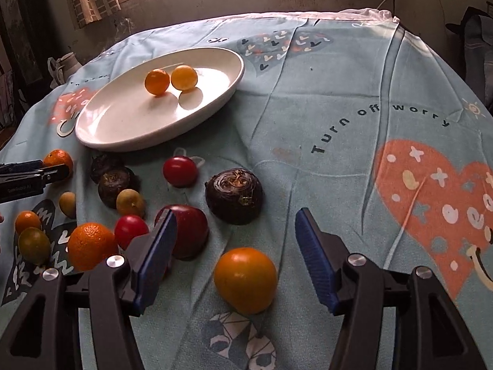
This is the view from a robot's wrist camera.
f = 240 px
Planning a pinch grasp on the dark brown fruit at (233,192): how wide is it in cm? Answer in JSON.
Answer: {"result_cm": 4.3}
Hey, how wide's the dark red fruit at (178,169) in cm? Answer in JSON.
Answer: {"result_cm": 3.2}
